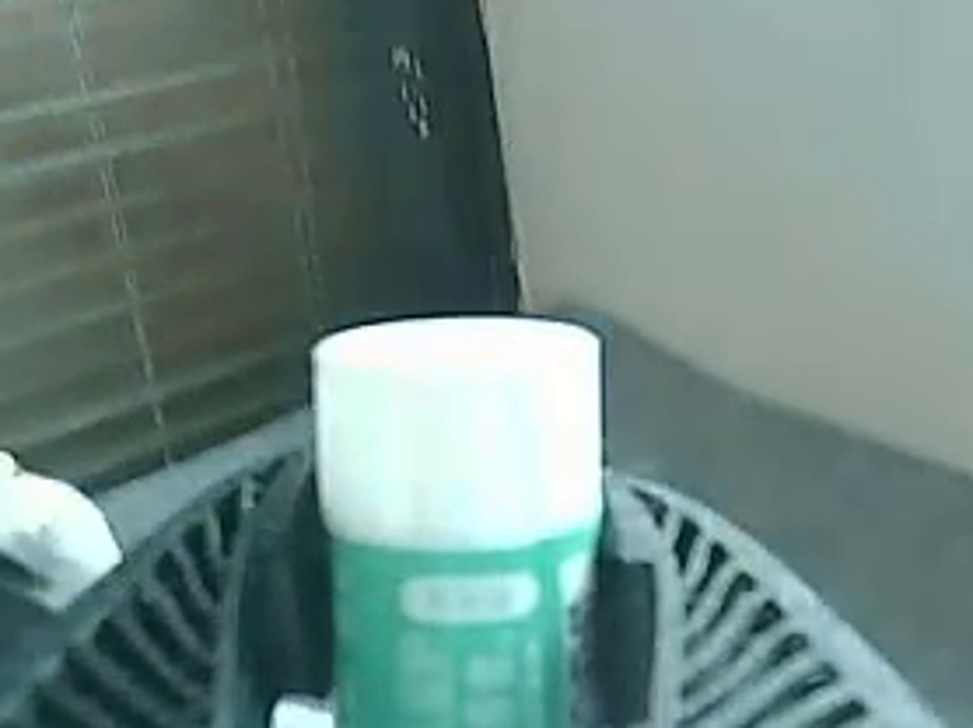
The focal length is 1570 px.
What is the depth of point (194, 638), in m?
0.104
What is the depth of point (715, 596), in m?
0.110
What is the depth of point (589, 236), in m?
0.758
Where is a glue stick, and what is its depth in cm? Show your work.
Location: (456, 425)
Endpoints: (336, 680), (588, 678)
Apparent span = √((588 − 336)² + (680 − 678)²) = 252 px
True span ≈ 1.8 cm
Depth = focal length × true span / apparent span = 1570 × 1.8 / 252 = 11.2 cm
